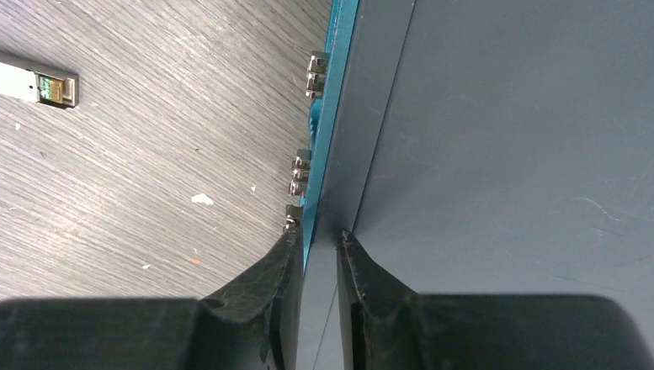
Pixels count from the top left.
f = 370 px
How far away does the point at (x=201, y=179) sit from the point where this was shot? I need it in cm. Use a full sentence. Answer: The camera sees the point at (x=201, y=179) at a depth of 17.8 cm.
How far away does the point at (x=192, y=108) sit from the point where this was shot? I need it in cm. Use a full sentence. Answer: The camera sees the point at (x=192, y=108) at a depth of 15.7 cm.
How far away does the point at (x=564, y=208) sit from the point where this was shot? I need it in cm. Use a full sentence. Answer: The camera sees the point at (x=564, y=208) at a depth of 14.8 cm.
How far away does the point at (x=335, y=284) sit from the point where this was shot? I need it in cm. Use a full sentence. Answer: The camera sees the point at (x=335, y=284) at a depth of 16.4 cm.
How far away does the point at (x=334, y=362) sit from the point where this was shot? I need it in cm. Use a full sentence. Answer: The camera sees the point at (x=334, y=362) at a depth of 20.0 cm.
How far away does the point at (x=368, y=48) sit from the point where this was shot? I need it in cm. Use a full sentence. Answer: The camera sees the point at (x=368, y=48) at a depth of 10.6 cm.
